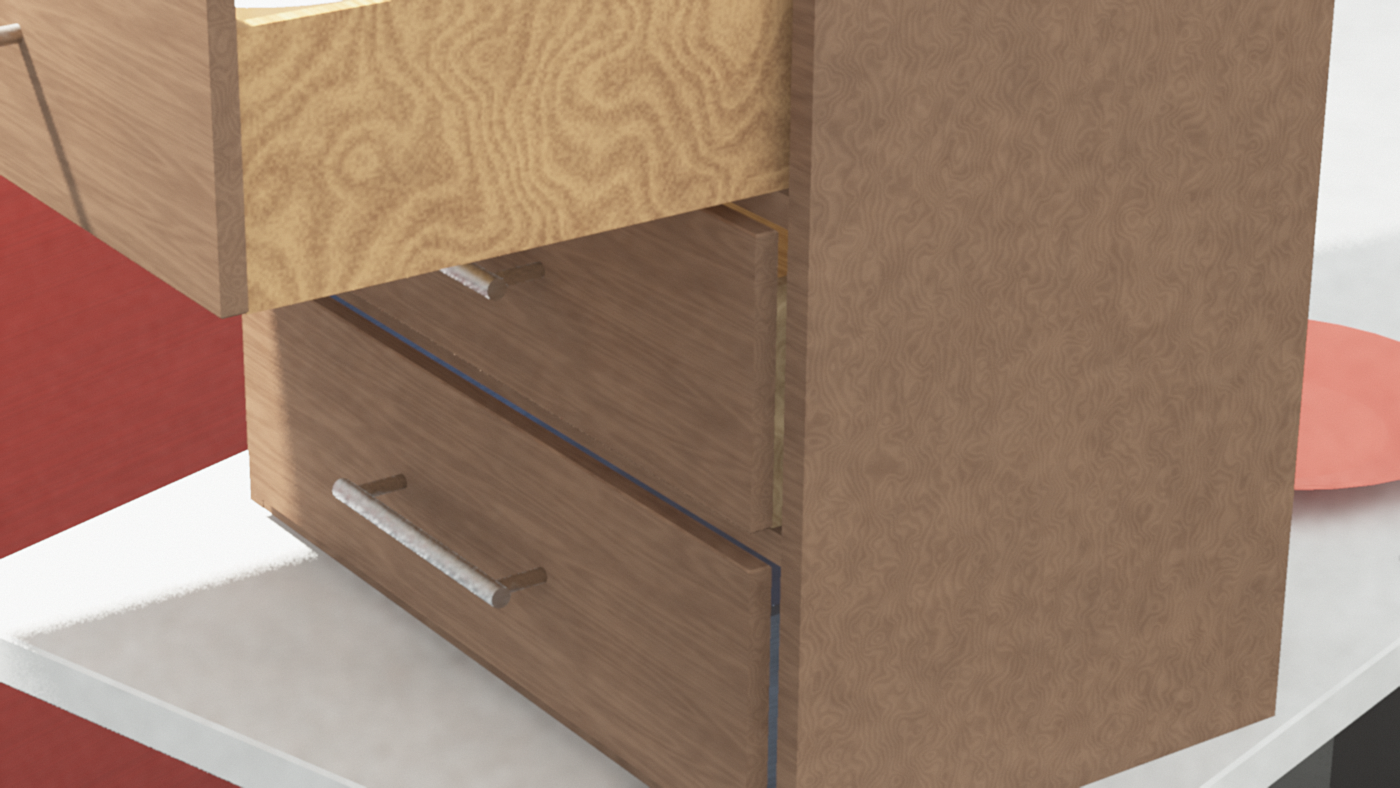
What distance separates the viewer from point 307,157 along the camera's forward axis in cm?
134.2

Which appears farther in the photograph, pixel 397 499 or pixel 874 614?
pixel 397 499

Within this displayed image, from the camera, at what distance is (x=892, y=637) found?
157.8cm

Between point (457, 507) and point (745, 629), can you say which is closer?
point (745, 629)

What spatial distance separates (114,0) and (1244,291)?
564mm

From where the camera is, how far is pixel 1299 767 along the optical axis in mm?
3471

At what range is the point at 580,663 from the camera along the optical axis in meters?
1.686

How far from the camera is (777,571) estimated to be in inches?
73.16

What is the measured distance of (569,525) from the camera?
1.665 metres

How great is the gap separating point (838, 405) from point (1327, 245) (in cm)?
93.3

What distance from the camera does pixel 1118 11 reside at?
1532 millimetres

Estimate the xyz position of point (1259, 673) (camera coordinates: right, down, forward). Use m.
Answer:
(0.275, 0.137, 1.736)

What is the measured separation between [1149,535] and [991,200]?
21.6 centimetres

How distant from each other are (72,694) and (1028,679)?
19.64 inches

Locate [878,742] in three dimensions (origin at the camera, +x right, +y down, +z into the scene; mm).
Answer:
(81, 157, 1595)

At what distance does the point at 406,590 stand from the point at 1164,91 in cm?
49.7

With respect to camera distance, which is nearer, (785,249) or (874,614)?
(874,614)

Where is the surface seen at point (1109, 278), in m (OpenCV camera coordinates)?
(0.184, -0.052, 1.583)

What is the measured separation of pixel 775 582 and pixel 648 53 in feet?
1.607

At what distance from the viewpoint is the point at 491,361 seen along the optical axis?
5.552ft

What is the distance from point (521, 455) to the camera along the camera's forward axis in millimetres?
1688
